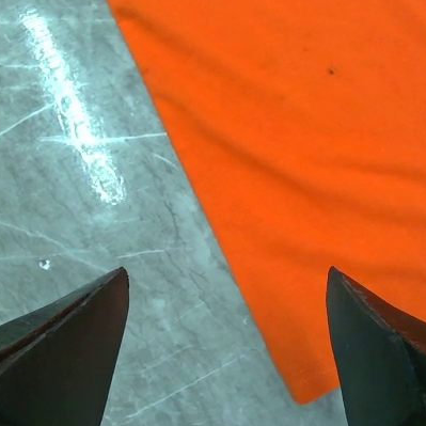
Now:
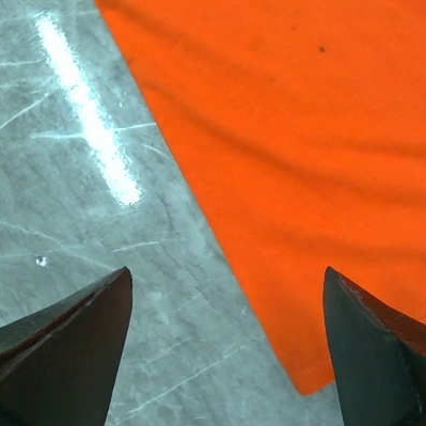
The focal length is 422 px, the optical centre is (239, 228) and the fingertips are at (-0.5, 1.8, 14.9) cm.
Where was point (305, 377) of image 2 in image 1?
[302, 387]
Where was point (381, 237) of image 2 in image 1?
[380, 254]
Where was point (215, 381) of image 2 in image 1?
[213, 388]
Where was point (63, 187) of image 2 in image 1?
[70, 191]
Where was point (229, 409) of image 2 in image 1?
[225, 416]
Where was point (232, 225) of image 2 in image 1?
[237, 237]
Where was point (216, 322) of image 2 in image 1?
[217, 331]
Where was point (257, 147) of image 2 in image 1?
[265, 163]
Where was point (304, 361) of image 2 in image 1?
[302, 371]
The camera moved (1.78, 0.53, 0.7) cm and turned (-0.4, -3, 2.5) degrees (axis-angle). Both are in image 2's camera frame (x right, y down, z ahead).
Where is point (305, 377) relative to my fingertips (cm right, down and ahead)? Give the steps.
In image 1: (302, 387)
Lens distortion: small
Without the rotation = (302, 387) rotated by (0.4, 3, -2.5) degrees = (331, 382)
Parallax in x = 331 - 305 = 26 px
Pixels from centre = 331 - 239 = 92 px
Depth = (focal length * move right - pixels from centre * move ahead) / parallax = (422 * 1.78 - 92 * 0.7) / 26 = (751.16 - 64.4) / 26 = 686.76 / 26 = 26.4 cm
Right of the camera = (x - centre x) * depth / focal length = (305 - 239) * 26.4 / 422 = 4.1 cm
Down from the camera = (y - centre y) * depth / focal length = (377 - 228) * 26.4 / 422 = 9.3 cm
From the fingertips = (right, down, depth) - fingertips = (4.1, 9.3, 26.4) - (-0.5, 1.8, 14.9) = (4.6, 7.5, 11.5) cm
If I closed now, would that point be between the fingertips? no
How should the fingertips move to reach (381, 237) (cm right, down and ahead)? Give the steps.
In image 1: (380, 254)
Lens distortion: small
Without the rotation = (380, 254) rotated by (0.4, 3, -2.5) degrees = (406, 245)
Parallax in x = 406 - 381 = 25 px
Pixels from centre = 406 - 239 = 167 px
Depth = (focal length * move right - pixels from centre * move ahead) / parallax = (422 * 1.78 - 167 * 0.7) / 25 = (751.16 - 116.9) / 25 = 634.26 / 25 = 25.4 cm
Right of the camera = (x - centre x) * depth / focal length = (381 - 239) * 25.4 / 422 = 8.5 cm
Down from the camera = (y - centre y) * depth / focal length = (237 - 228) * 25.4 / 422 = 0.5 cm
From the fingertips = (right, down, depth) - fingertips = (8.5, 0.5, 25.4) - (-0.5, 1.8, 14.9) = (9.0, -1.3, 10.5) cm
If I closed now, would that point be between the fingertips? no
